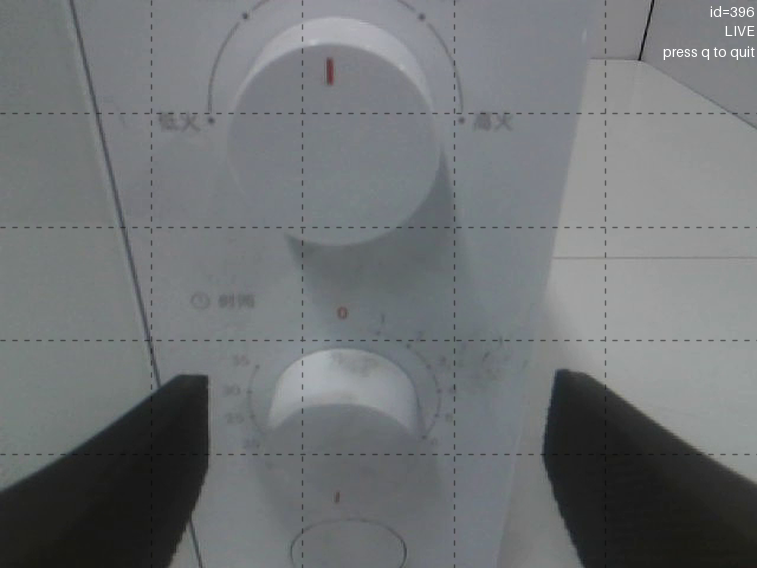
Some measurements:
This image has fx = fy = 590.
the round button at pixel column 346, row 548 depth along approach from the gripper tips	3.5 centimetres
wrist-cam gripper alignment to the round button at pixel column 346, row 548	left by 0.9 centimetres, then down by 7.2 centimetres
